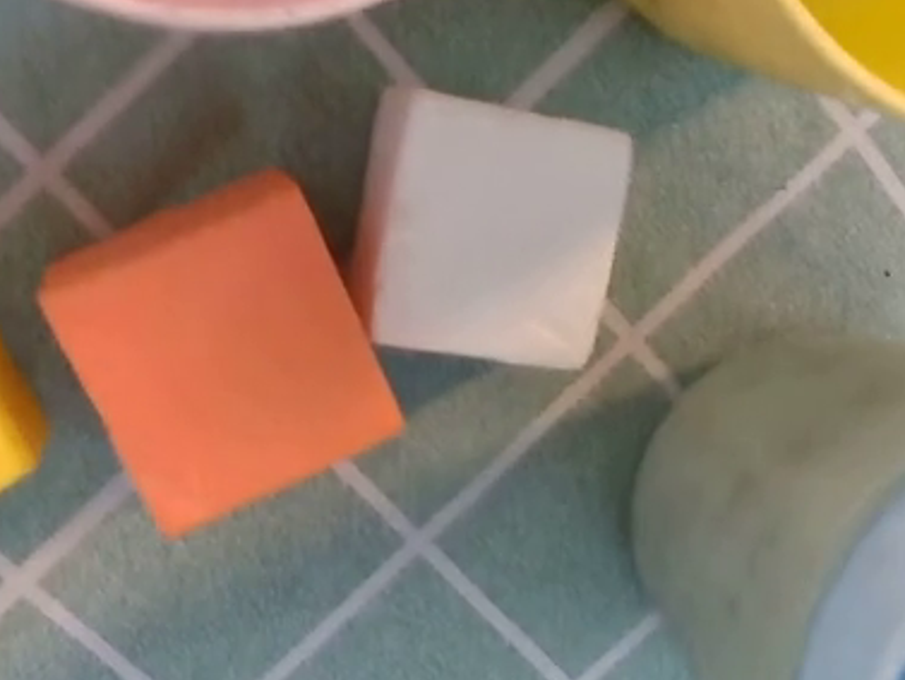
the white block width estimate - 35 mm
